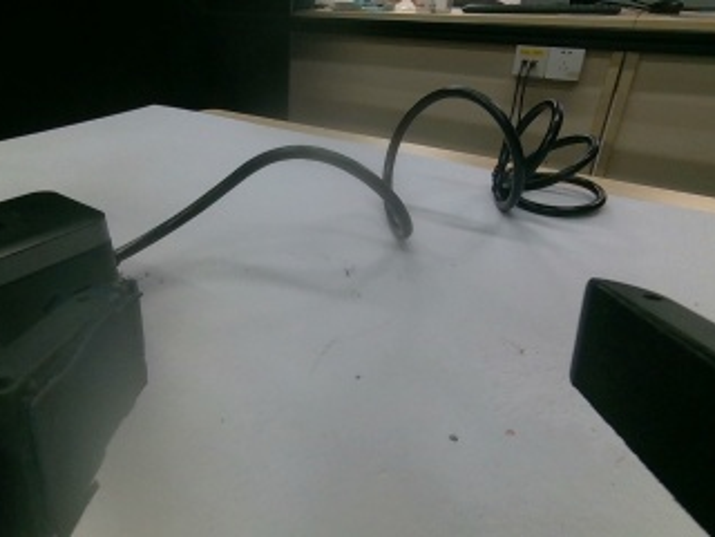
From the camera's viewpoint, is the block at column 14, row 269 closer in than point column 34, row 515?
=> No
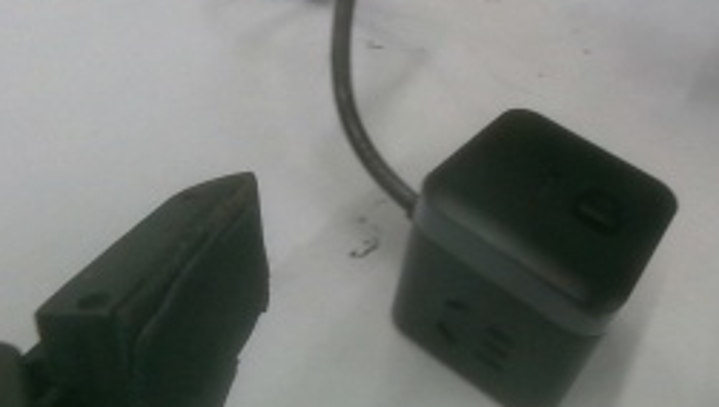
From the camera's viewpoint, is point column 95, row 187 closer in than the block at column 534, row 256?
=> No
